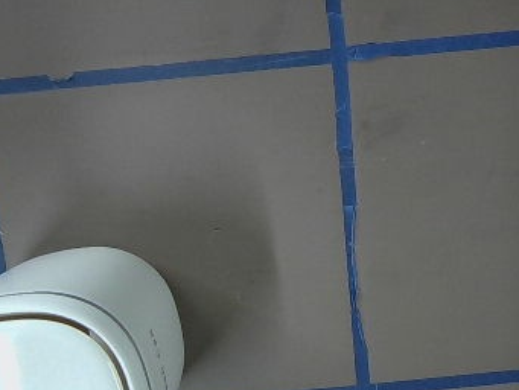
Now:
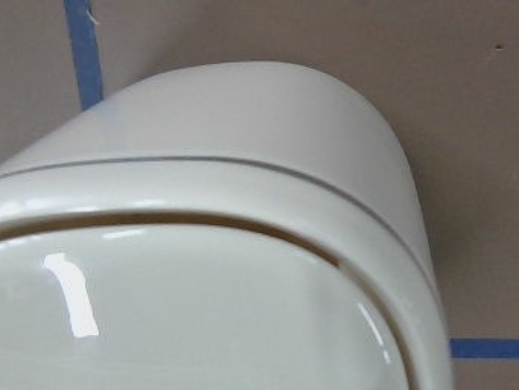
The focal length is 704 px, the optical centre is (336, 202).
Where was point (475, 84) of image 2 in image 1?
[208, 249]
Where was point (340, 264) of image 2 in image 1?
[90, 334]
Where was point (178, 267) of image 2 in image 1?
[23, 337]
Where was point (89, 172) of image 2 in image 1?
out of view
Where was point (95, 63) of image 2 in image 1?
[1, 254]
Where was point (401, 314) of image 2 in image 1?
[116, 350]
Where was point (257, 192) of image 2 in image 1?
[53, 304]
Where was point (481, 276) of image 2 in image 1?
[231, 356]
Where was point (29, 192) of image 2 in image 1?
out of view
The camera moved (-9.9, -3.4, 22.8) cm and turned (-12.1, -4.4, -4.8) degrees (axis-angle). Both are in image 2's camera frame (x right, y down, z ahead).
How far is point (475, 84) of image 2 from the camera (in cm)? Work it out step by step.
In image 1: (208, 249)
Lens distortion: small
Without the rotation = (208, 249) rotated by (12.1, 4.4, 4.8) degrees = (265, 91)
Disparity in x = 265 − 475 = -210 px
Pixels from centre = 265 − 336 = -71 px
Depth = (focal length × move right − pixels from centre × move ahead) / disparity = (704 × (-9.9) − (-71) × 22.8) / (-210) = (-6969.6 − (-1618.8)) / (-210) = -5350.8 / (-210) = 25.5 cm
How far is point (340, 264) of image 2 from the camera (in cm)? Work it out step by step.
In image 1: (90, 334)
Lens distortion: small
Without the rotation = (90, 334) rotated by (12.1, 4.4, 4.8) degrees = (149, 165)
Disparity in x = 149 − 340 = -191 px
Pixels from centre = 149 − 336 = -187 px
Depth = (focal length × move right − pixels from centre × move ahead) / disparity = (704 × (-9.9) − (-187) × 22.8) / (-191) = (-6969.6 − (-4263.6)) / (-191) = -2706 / (-191) = 14.2 cm
